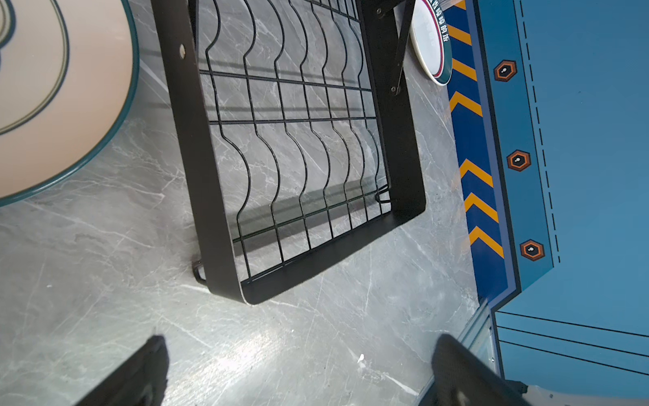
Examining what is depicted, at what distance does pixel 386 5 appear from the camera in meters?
0.349

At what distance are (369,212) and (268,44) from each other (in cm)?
23.6

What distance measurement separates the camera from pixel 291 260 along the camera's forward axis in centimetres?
25.0

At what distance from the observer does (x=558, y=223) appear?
25.15 inches

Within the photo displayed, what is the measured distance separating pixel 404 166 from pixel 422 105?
242 millimetres

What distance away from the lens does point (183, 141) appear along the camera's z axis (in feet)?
0.589

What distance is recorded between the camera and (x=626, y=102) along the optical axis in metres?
0.553

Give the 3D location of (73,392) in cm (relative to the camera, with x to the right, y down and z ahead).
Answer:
(-15.1, 10.6, 15.5)

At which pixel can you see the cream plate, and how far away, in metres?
(27, 81), 0.148 metres

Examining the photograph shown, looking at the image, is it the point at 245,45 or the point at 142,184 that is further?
the point at 245,45

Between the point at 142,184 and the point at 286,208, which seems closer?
the point at 142,184

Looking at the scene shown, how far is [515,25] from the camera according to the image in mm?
639

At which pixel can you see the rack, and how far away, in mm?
(200, 145), 162 mm

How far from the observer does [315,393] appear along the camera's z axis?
0.296 meters

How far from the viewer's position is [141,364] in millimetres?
75

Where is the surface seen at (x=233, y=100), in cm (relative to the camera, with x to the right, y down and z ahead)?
(-8.5, -8.9, 24.5)

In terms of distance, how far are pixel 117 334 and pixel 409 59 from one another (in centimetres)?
58.0

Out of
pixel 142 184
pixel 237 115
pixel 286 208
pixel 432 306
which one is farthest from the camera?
pixel 432 306

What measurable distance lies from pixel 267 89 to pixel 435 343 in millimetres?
488
